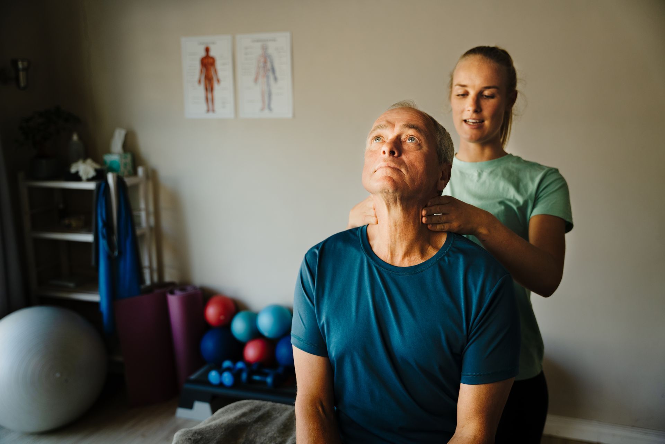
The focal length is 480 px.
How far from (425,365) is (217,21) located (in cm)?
271

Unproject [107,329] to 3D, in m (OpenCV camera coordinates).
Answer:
(-1.38, 0.66, 2.95)

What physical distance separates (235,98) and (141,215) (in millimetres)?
1040

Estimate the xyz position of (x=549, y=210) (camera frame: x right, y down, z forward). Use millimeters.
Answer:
(593, -31, 1308)

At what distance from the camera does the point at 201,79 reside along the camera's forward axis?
10.3 ft

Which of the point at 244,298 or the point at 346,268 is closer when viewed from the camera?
the point at 346,268

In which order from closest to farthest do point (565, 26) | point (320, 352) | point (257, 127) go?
point (320, 352) → point (565, 26) → point (257, 127)

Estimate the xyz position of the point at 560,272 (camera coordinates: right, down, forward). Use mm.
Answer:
(605, 134, 1271)

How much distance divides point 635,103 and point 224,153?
2.38 metres

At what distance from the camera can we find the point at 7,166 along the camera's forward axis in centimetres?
317

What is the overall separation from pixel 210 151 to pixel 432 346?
8.12ft

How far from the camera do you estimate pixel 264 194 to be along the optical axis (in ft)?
10.3

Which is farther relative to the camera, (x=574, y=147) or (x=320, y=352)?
(x=574, y=147)

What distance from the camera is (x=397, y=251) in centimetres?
116

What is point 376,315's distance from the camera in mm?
1114

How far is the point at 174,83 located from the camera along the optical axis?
126 inches

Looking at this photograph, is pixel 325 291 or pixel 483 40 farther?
pixel 483 40

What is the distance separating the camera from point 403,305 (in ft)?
3.61

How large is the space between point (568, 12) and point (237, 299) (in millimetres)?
2616

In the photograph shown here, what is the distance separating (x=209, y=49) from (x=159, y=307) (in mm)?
1687

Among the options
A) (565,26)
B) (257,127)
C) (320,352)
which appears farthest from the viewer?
(257,127)

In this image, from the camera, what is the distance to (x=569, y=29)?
97.8 inches

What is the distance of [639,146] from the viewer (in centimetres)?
247
